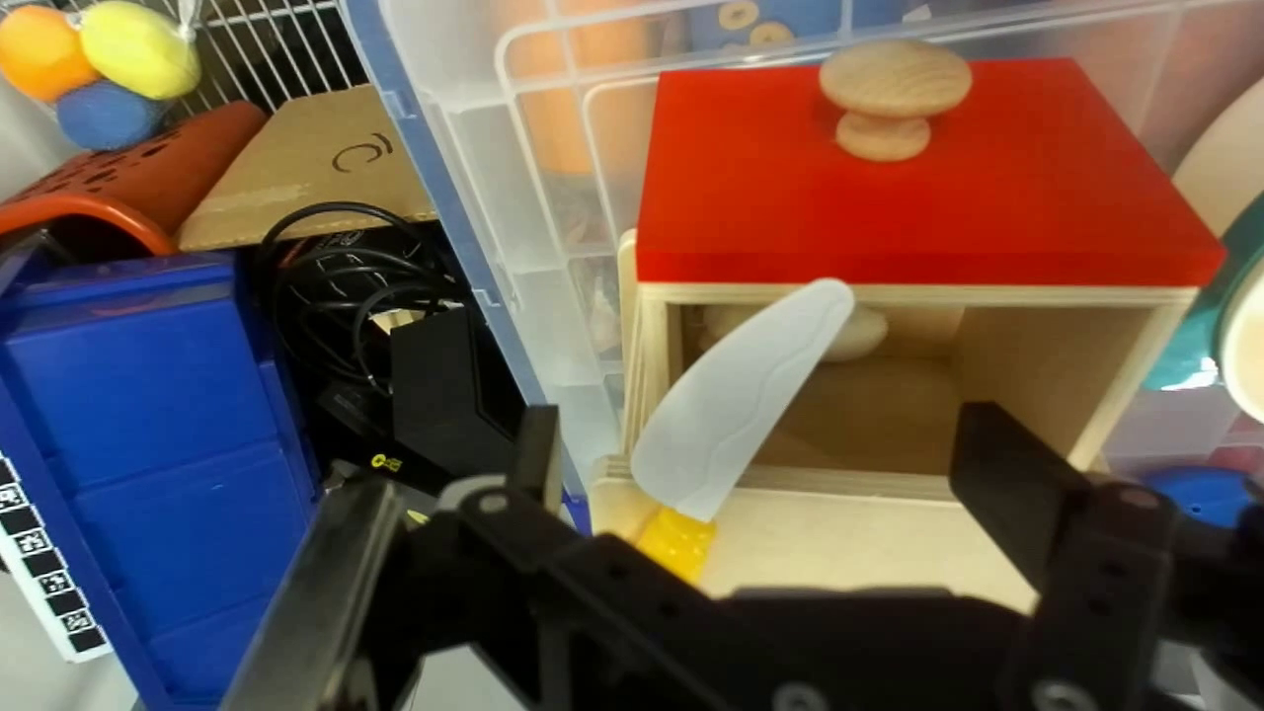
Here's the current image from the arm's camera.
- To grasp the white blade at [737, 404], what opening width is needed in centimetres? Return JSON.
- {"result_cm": 2.2}
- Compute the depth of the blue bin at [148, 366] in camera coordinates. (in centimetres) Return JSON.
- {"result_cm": 41.4}
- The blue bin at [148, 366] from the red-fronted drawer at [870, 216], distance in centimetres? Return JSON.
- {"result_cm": 41.9}
